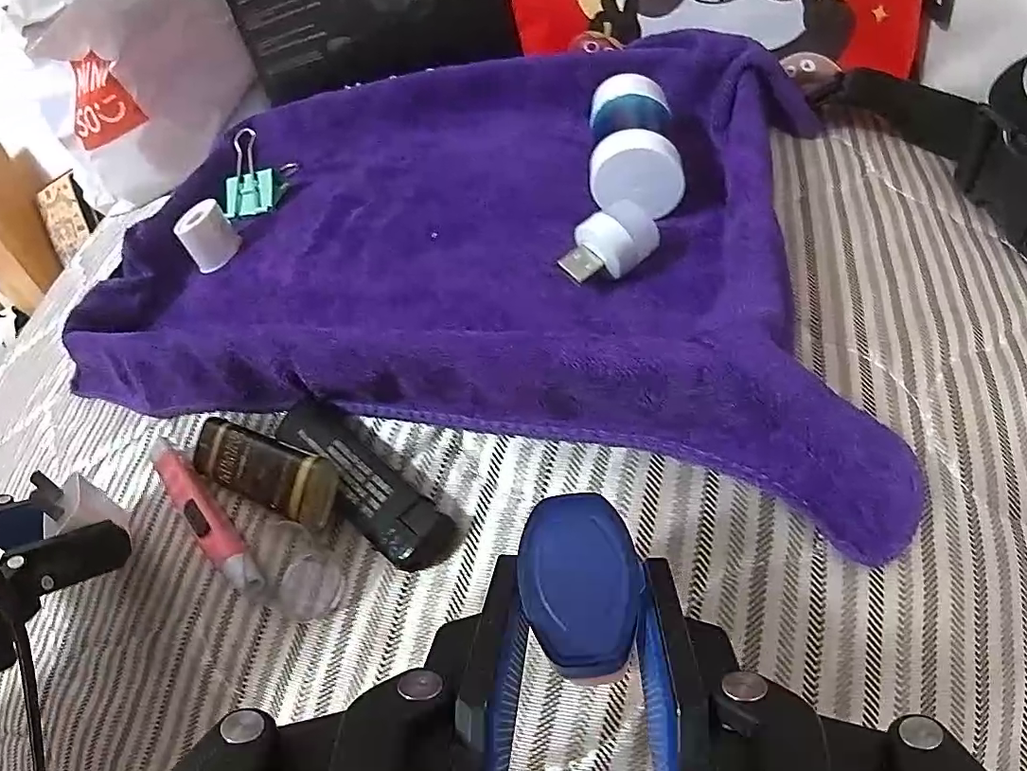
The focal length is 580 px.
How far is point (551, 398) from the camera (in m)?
0.15
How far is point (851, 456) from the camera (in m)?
0.13
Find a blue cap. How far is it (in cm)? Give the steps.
Position in the image: (583, 592)
Opposite edges: (520, 595), (645, 576)
Span in the image = √((645 − 520)² + (595 − 576)²) = 126 px
Physical span ≈ 2.2 cm
Depth = focal length × physical span ÷ span in the image = 580 × 2.2 ÷ 126 = 10.1 cm
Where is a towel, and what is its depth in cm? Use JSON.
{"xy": [399, 284], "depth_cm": 22.3}
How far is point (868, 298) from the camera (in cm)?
18.9
